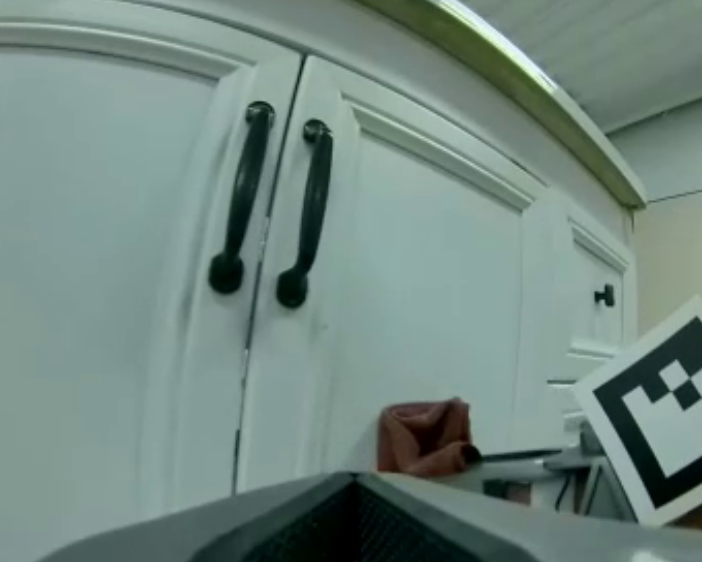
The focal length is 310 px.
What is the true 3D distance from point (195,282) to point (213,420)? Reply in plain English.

In the real scene, point (195,282) and point (213,420) are separated by 2.9 in, point to point.

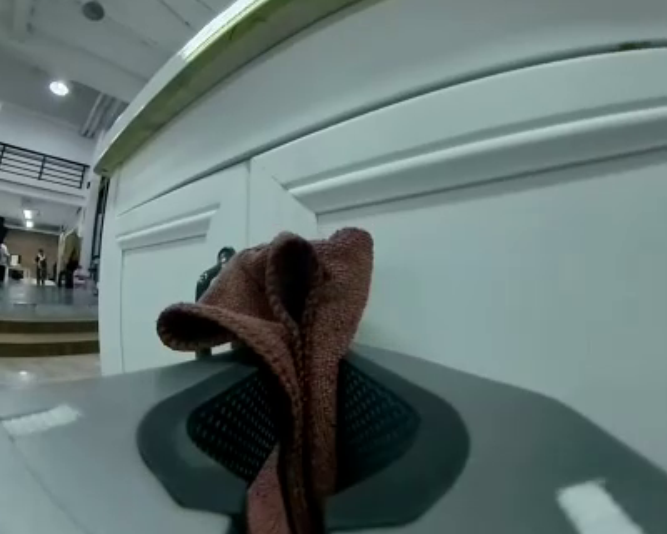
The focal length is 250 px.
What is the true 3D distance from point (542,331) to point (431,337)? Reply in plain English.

In the real scene, point (542,331) and point (431,337) are separated by 1.8 in, point to point.

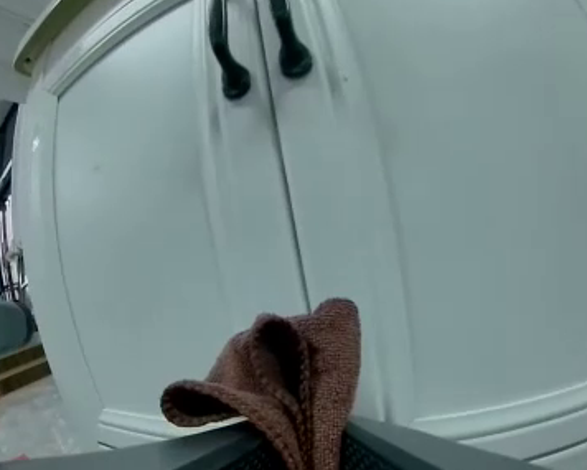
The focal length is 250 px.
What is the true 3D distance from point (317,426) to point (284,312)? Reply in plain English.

In the real scene, point (317,426) and point (284,312) are separated by 2.7 in, point to point.

